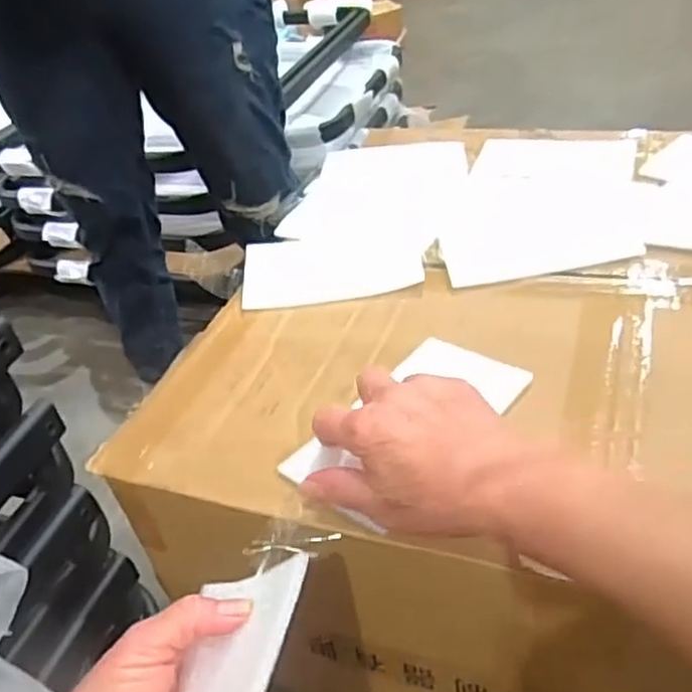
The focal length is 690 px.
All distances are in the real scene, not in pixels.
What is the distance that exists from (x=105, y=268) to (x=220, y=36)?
427 mm

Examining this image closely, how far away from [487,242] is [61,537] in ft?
1.50

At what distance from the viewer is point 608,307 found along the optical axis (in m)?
0.48

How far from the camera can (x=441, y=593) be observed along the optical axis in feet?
1.23

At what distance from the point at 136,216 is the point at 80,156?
5.50 inches

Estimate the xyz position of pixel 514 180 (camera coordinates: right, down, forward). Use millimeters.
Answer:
(158, -155, 646)

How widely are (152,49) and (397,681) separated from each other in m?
0.73

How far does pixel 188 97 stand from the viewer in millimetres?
878

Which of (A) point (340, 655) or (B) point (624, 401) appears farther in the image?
(A) point (340, 655)

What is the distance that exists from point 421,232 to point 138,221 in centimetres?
56.7

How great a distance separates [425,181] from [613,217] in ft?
0.59

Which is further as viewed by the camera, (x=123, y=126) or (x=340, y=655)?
(x=123, y=126)

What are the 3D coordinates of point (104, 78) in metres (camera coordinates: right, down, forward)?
(-0.294, -0.325, 0.830)

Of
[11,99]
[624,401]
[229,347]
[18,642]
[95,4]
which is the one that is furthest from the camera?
[11,99]

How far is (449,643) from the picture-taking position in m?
0.41

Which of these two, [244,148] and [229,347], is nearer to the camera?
[229,347]

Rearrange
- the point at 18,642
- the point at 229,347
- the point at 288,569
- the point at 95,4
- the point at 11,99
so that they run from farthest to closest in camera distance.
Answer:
the point at 11,99
the point at 95,4
the point at 18,642
the point at 229,347
the point at 288,569

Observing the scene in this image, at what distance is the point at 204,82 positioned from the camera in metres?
0.85

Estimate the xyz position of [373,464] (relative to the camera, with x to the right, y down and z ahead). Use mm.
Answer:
(13, 55, 325)

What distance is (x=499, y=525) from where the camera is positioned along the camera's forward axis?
28.7cm

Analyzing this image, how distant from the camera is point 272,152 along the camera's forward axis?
0.93 metres

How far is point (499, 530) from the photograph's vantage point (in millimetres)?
287

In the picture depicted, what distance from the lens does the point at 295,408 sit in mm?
448
